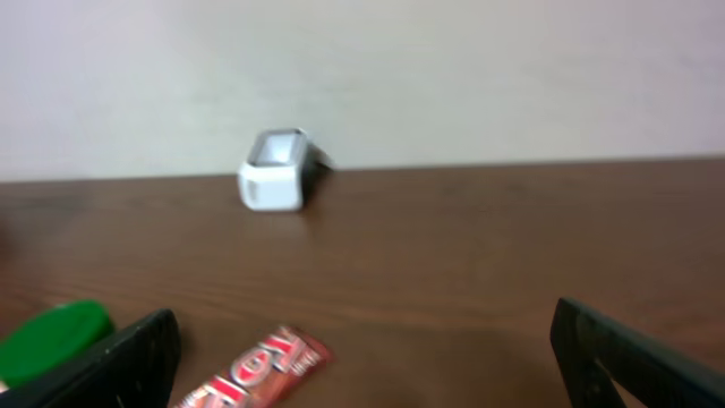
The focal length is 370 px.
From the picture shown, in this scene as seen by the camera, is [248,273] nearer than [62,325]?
No

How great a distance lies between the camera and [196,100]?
24.04 inches

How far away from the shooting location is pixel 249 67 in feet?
1.857

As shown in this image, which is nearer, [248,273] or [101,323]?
[101,323]

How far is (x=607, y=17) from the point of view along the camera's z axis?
0.448m

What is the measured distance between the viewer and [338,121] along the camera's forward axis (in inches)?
22.74

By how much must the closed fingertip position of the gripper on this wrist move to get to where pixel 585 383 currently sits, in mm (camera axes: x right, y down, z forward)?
(51, 6, -12)

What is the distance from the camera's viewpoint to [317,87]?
1.835ft

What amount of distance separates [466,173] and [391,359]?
342mm

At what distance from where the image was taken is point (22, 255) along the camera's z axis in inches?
19.81

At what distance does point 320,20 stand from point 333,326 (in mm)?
413

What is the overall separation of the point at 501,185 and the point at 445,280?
0.708 ft

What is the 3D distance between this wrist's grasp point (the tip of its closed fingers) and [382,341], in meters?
0.230

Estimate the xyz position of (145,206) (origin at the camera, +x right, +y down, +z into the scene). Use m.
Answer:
(-0.346, 0.007, 0.592)

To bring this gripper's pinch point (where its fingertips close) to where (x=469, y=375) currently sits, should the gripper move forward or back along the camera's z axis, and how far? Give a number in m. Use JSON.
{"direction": "forward", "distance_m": 0.178}

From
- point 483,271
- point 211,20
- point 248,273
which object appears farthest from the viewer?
point 211,20

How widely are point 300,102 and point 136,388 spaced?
538 mm

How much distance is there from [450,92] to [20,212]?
75.1 centimetres

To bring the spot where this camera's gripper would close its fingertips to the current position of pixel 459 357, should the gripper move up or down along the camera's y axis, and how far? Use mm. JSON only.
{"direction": "down", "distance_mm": 87}

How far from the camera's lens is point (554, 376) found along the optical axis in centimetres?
26.4

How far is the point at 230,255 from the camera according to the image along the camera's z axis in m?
0.443

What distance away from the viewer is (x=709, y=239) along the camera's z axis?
14.58 inches

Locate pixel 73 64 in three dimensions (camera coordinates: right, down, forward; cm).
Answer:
(-49.3, -23.9, 62.7)

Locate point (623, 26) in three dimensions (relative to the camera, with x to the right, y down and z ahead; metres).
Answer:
(0.327, -0.218, 0.450)

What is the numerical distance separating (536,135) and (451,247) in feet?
0.807

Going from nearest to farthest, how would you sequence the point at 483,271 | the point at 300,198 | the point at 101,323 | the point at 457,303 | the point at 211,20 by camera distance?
the point at 101,323 → the point at 457,303 → the point at 483,271 → the point at 300,198 → the point at 211,20

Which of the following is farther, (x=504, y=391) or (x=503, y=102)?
(x=503, y=102)
